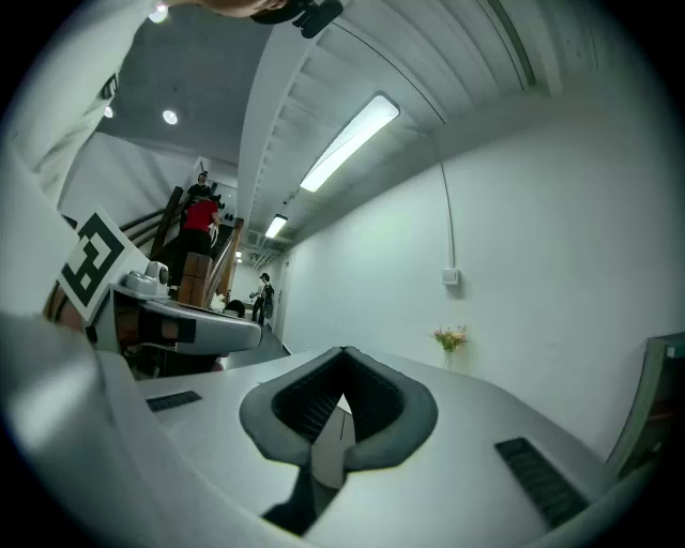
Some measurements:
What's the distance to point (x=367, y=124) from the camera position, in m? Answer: It's roughly 0.82 m from the lens.
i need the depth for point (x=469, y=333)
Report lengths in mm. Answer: Roughly 671 mm from the viewpoint.
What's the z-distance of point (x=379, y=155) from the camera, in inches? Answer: Around 57 in.
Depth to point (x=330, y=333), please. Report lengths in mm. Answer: I'd say 1747 mm.
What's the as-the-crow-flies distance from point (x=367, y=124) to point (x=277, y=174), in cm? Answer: Around 158 cm, point to point.
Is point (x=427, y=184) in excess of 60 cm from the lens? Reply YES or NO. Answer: YES.
